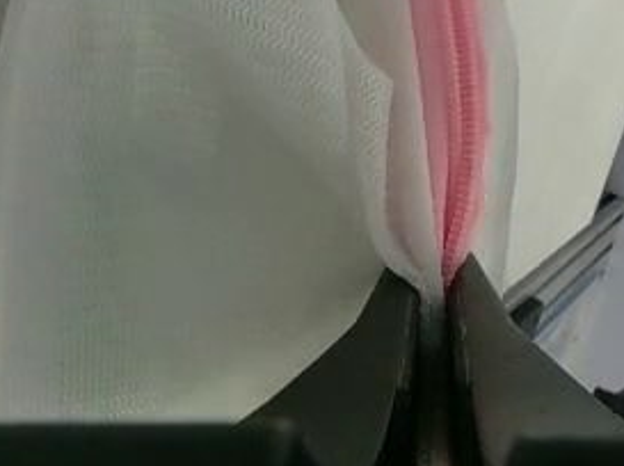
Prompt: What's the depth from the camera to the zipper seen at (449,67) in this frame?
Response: Roughly 0.123 meters from the viewpoint.

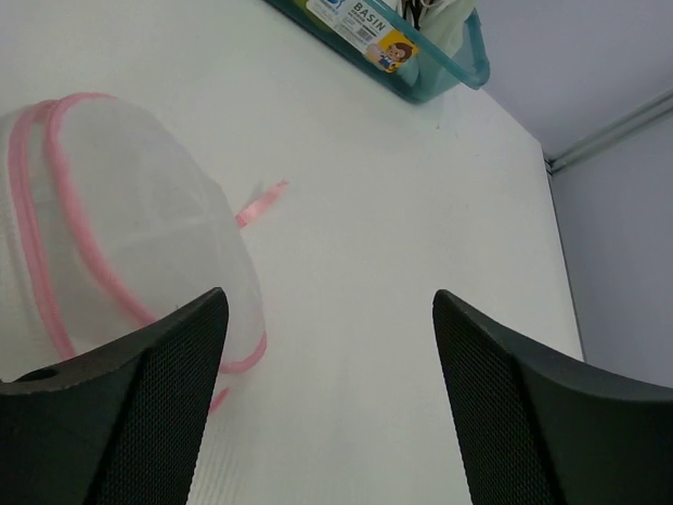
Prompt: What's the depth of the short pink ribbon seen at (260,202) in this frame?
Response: Roughly 0.332 meters from the viewpoint.

